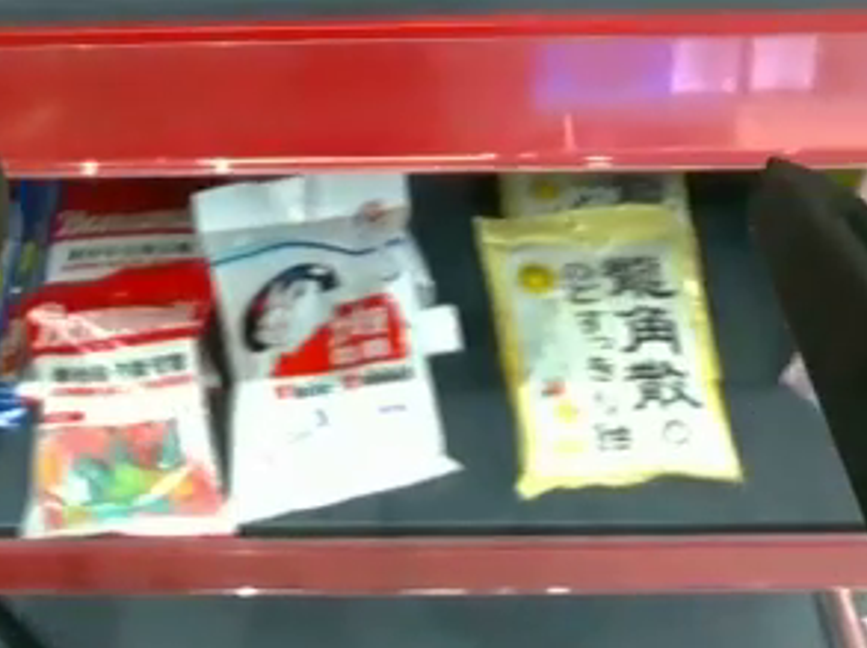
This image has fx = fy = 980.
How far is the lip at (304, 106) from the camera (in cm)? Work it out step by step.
Physical size ~ 3.5 cm
Edge pixels: (303, 28), (305, 167)
Size in pixels = sqrt((305 - 303)**2 + (167 - 28)**2) = 139 px
Distance = focal length * physical size / size in pixels = 980 * 3.5 / 139 = 24.7 cm
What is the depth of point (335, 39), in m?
0.236
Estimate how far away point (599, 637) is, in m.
0.906
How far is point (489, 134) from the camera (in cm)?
24.5
